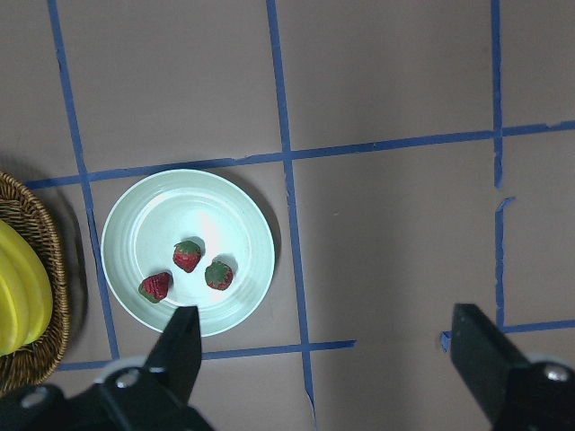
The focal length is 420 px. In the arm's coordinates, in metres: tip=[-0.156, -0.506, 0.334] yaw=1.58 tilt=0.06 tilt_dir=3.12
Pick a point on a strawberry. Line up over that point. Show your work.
Strawberry: pixel (186, 258)
Going straight down, the gripper lands at: (311, 205)
Gap right in the image ≈ -0.140 m
Gap up in the image ≈ -0.053 m
Image right, in the arm's axes = (cos(yaw), sin(yaw)) = (cos(1.58), sin(1.58)) = (-0.009, 1.000)
Image up, in the arm's axes = (-sin(yaw), cos(yaw)) = (-1.000, -0.009)
Move = gap right · image right + gap up · image up = -0.140 · (-0.009, 1.000) + (-0.053) · (-1.000, -0.009) = (0.054, -0.140) m
Target = tip + move = (-0.156, -0.506) + (0.054, -0.140) = (-0.102, -0.646) m
Length of the move = √(0.054² + (-0.140)²) = 0.150 m
Already lined up (within 0.02 m)? 0.150 ≥ 0.02, so no
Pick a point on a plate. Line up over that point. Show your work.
Plate: pixel (176, 206)
Going straight down, the gripper lands at: (311, 205)
Gap right in the image ≈ -0.158 m
Gap up in the image ≈ 0.002 m
Image right, in the arm's axes = (cos(yaw), sin(yaw)) = (cos(1.58), sin(1.58)) = (-0.009, 1.000)
Image up, in the arm's axes = (-sin(yaw), cos(yaw)) = (-1.000, -0.009)
Move = gap right · image right + gap up · image up = -0.158 · (-0.009, 1.000) + 0.002 · (-1.000, -0.009) = (-0.001, -0.158) m
Target = tip + move = (-0.156, -0.506) + (-0.001, -0.158) = (-0.157, -0.664) m
Length of the move = √((-0.001)² + (-0.158)²) = 0.158 m
Already lined up (within 0.02 m)? 0.158 ≥ 0.02, so no
